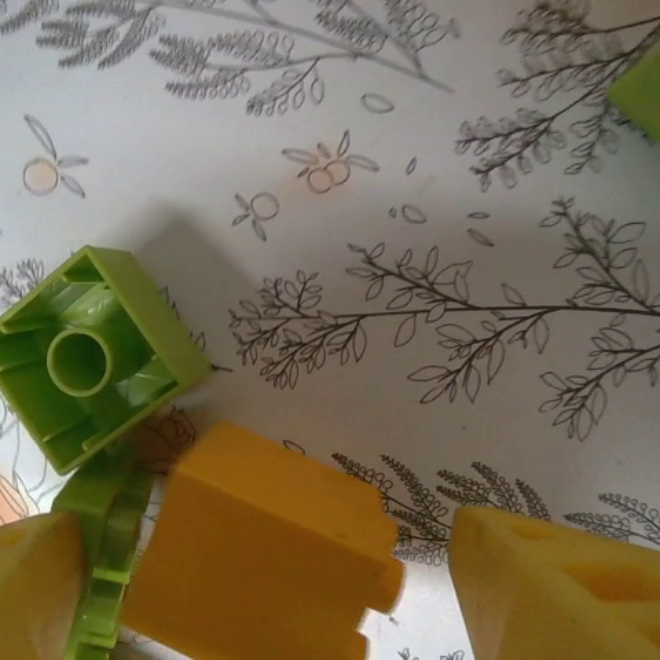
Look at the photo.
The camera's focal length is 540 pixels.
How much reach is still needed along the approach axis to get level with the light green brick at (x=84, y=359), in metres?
0.025 metres forward.
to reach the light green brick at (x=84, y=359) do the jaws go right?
no
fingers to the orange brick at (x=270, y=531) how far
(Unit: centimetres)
Roughly 0.7 centimetres.
